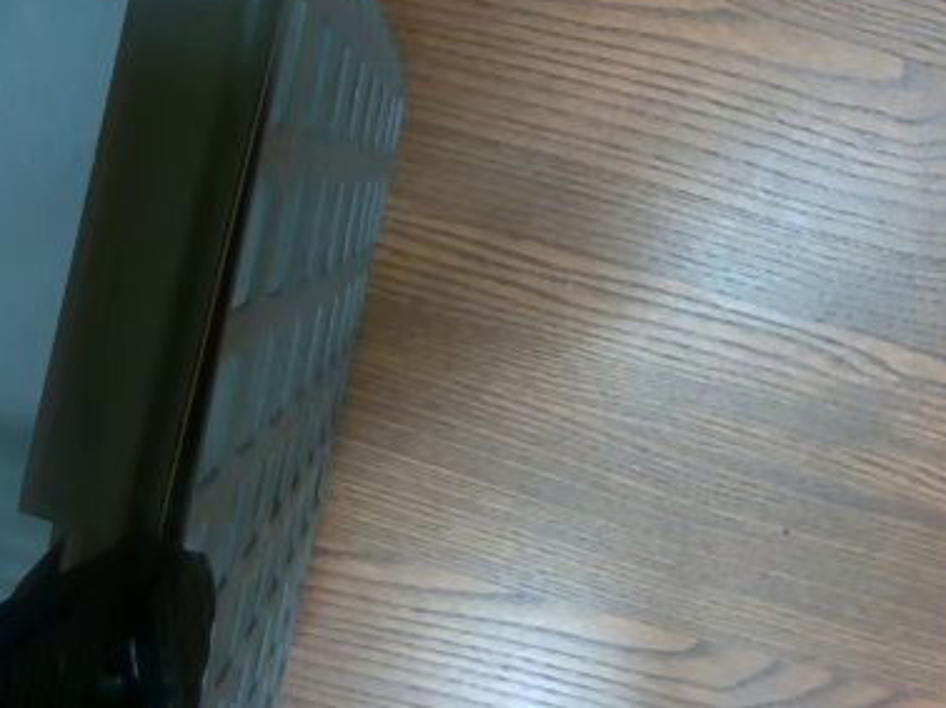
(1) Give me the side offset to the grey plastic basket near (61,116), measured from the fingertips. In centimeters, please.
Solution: left: 22.6 cm
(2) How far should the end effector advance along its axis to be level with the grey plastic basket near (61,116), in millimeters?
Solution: ~279 mm
